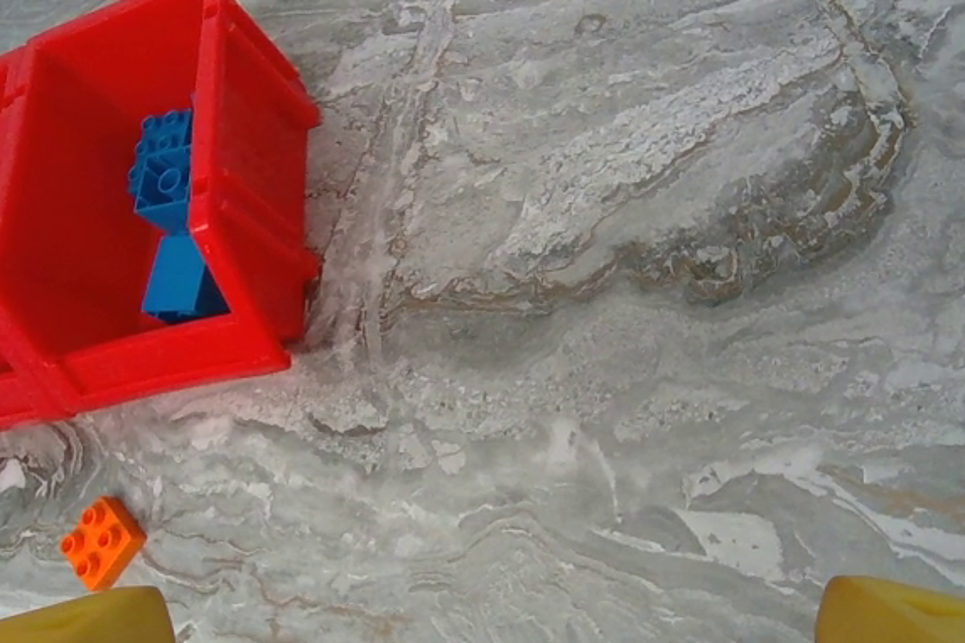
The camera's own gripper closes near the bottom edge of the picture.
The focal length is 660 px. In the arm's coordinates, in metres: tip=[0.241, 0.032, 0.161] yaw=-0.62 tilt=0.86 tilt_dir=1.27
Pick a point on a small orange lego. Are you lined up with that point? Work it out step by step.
Small orange lego: at (105, 540)
Where the gripper would land, going straight down: (648, 611)
Error right in the image ≈ -0.240 m
Error up in the image ≈ 0.035 m
Image right, in the arm's axes = (cos(yaw), sin(yaw)) = (cos(-0.62), sin(-0.62)) = (0.814, -0.581)
Image up, in the arm's axes = (-sin(yaw), cos(yaw)) = (0.581, 0.814)
Move = error right × image right + error up × image up = -0.240 × (0.814, -0.581) + 0.035 × (0.581, 0.814) = (-0.175, 0.168) m
Target = tip + move = (0.241, 0.032) + (-0.175, 0.168) = (0.066, 0.200) m
Distance to move = √((-0.175)² + 0.168²) = 0.243 m
Lined up (within 0.02 m)? 0.243 ≥ 0.02, so no
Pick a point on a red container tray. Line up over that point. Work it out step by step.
Red container tray: at (59, 259)
Where the gripper would land, going straight down: (648, 611)
Error right in the image ≈ -0.244 m
Error up in the image ≈ 0.159 m
Image right, in the arm's axes = (cos(yaw), sin(yaw)) = (cos(-0.62), sin(-0.62)) = (0.814, -0.581)
Image up, in the arm's axes = (-sin(yaw), cos(yaw)) = (0.581, 0.814)
Move = error right × image right + error up × image up = -0.244 × (0.814, -0.581) + 0.159 × (0.581, 0.814) = (-0.106, 0.271) m
Target = tip + move = (0.241, 0.032) + (-0.106, 0.271) = (0.135, 0.303) m
Distance to move = √((-0.106)² + 0.271²) = 0.291 m
Lined up already (within 0.02 m)? 0.291 ≥ 0.02, so no
